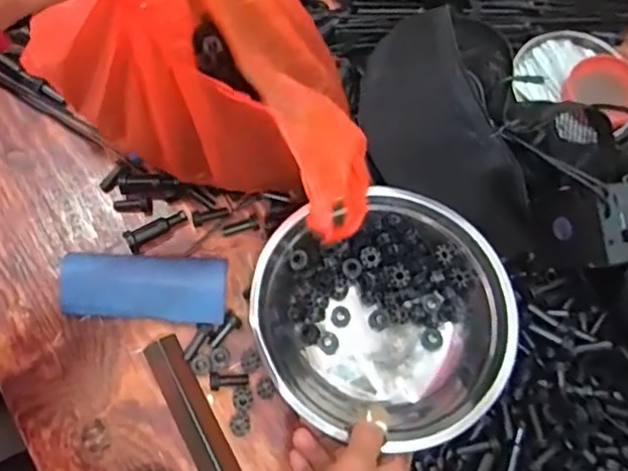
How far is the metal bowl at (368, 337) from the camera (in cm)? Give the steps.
Endpoints: (249, 320), (518, 320)
Real size ≈ 25.1 cm
Size in pixels = 518 − 249 = 269 px
Focal length ≈ 590 px
Distance from the camera = focal length × real size / size in pixels = 590 × 25.1 / 269 = 55.1 cm
